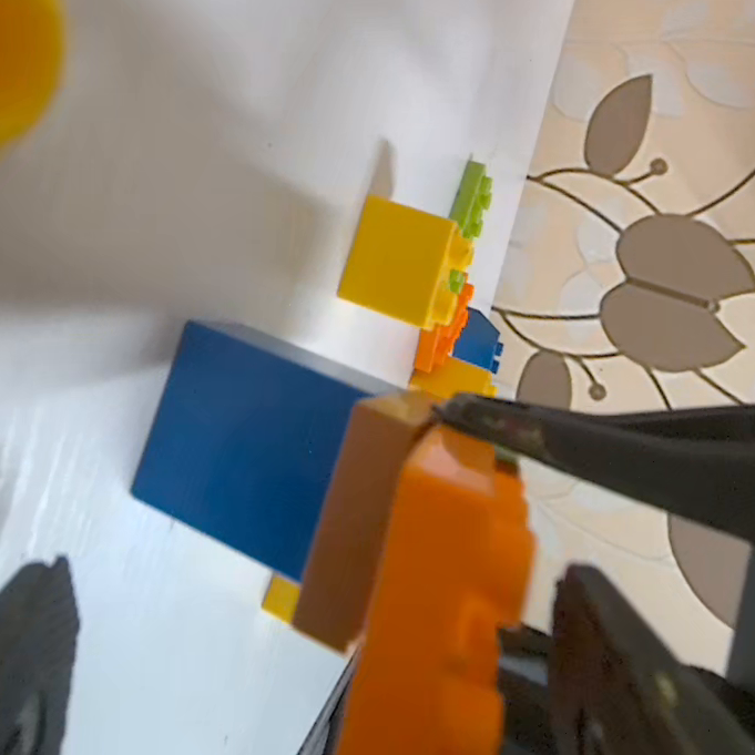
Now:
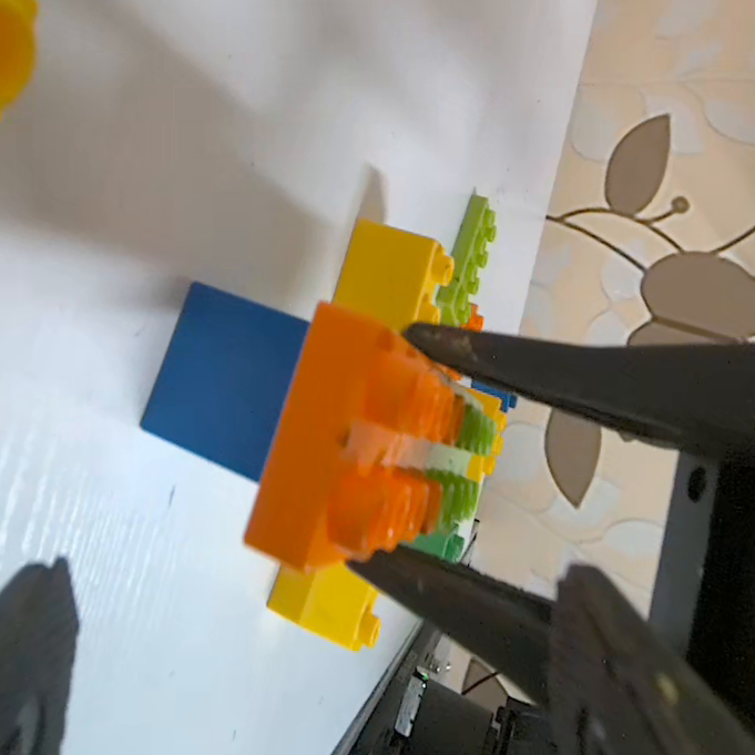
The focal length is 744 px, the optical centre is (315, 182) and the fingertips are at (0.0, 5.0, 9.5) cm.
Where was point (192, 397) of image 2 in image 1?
[190, 477]
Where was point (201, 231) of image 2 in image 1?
[198, 241]
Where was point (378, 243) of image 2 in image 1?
[389, 225]
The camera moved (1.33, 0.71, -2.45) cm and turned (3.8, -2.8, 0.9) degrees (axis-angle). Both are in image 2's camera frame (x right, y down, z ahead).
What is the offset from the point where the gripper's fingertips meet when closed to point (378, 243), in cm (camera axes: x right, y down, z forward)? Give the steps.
In image 1: (389, 225)
Lens distortion: small
Corrected for the turn = (389, 225) rotated by (-3.8, 2.8, -0.9) degrees = (428, 274)
Parallax in x = 428 - 378 = 50 px
Pixels from centre = 428 - 315 = 113 px
Depth = (focal length · move right - pixels from centre · move ahead) / parallax = (744 · 1.33 - 113 · (-2.45)) / 50 = (989.52 - (-276.85)) / 50 = 1266.37 / 50 = 25.3 cm
Right of the camera ≈ 2.2 cm
Down from the camera ≈ 1.9 cm
Offset = (right, down, depth) - fingertips = (2.2, 1.9, 25.3) - (0.0, 5.0, 9.5) = (2.2, -3.1, 15.8) cm
Between the fingers? no
